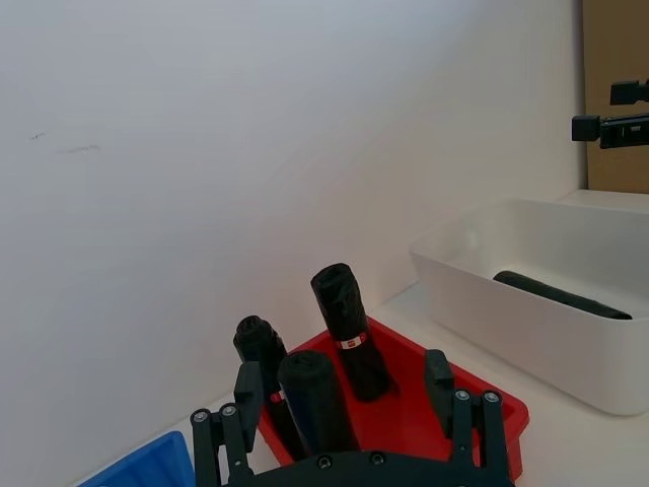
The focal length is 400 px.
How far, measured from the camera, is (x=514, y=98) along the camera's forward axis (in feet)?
2.317

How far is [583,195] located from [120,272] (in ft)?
2.780

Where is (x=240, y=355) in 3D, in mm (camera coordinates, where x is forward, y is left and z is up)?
(361, 77, -106)

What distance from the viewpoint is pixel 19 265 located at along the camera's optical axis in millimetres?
402

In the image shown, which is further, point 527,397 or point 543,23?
point 543,23

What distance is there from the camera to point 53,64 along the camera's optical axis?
1.277ft

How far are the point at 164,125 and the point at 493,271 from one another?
0.501 m

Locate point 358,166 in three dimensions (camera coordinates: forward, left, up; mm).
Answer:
(576, -47, 102)

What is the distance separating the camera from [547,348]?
1.237 feet

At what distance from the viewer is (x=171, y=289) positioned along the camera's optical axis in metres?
0.481

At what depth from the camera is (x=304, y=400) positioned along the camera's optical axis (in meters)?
0.275

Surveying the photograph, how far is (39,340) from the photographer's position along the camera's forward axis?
42.2cm

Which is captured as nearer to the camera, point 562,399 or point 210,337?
point 562,399

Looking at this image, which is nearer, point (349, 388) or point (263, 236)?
point (349, 388)

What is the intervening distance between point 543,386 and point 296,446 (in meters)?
0.259

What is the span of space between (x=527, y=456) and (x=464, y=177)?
0.451 meters

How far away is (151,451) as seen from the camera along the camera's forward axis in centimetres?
38.1

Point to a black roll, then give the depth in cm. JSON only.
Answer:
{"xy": [313, 402], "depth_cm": 27.5}
